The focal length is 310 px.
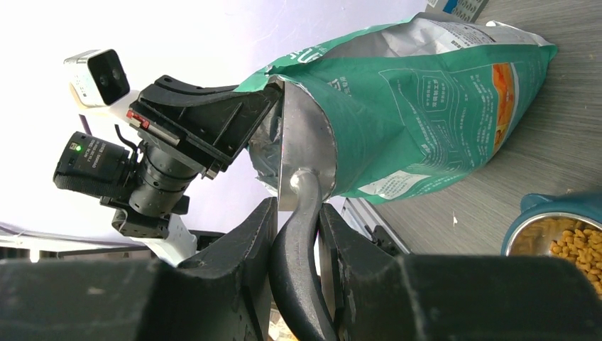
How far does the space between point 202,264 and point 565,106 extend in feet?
1.423

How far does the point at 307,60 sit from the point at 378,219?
0.556m

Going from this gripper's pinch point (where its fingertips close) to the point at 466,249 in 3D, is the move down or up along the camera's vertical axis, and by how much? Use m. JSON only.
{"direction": "down", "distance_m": 0.097}

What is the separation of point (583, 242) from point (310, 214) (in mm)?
283

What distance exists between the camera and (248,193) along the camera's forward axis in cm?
82.9

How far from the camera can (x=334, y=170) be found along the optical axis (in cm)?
16.8

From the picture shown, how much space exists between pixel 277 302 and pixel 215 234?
1.887 ft

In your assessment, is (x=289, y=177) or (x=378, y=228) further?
(x=378, y=228)

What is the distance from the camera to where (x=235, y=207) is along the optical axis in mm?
836

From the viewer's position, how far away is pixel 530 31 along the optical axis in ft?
1.330

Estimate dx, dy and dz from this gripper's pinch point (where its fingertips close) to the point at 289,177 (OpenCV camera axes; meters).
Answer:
(-0.004, -0.013, 0.009)

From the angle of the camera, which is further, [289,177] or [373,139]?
[373,139]

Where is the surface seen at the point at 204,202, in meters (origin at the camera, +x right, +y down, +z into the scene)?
(-0.260, 0.081, 0.816)

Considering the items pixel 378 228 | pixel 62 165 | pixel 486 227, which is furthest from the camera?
pixel 378 228

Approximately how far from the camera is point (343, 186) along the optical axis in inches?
7.22

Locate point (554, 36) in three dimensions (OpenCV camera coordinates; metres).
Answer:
(0.309, -0.165, 0.373)

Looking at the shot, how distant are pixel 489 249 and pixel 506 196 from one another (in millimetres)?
75

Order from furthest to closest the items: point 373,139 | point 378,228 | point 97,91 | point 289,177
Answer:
point 378,228
point 97,91
point 373,139
point 289,177

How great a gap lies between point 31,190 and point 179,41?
503mm

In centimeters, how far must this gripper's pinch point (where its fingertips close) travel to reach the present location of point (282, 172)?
2.0

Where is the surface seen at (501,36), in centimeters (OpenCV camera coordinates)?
(21.0, -14.2, 32.1)

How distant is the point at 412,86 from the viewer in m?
0.233

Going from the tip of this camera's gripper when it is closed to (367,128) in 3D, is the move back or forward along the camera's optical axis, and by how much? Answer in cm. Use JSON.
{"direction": "forward", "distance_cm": 4.9}

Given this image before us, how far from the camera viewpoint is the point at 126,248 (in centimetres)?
72.8

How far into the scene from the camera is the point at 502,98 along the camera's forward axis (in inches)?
11.74

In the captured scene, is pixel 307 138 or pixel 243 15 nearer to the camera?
pixel 307 138

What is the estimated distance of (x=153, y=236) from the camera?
1.312 feet
